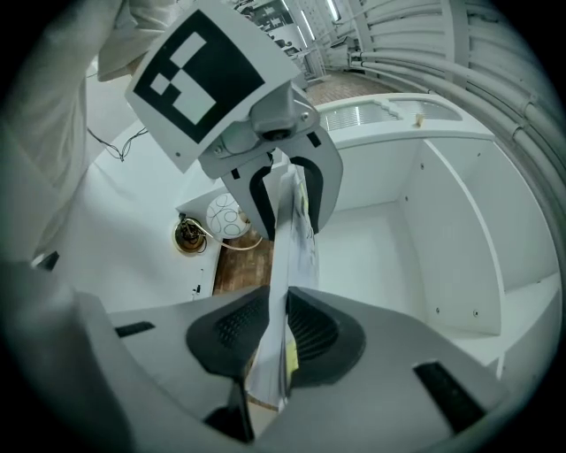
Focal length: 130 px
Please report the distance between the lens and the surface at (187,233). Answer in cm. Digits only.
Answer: 47.6
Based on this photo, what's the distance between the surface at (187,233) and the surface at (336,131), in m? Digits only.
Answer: 0.608
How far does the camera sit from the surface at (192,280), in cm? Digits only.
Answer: 49.0
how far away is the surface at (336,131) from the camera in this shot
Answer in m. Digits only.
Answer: 0.259
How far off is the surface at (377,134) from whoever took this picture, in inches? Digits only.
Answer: 8.2
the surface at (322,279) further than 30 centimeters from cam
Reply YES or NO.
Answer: YES
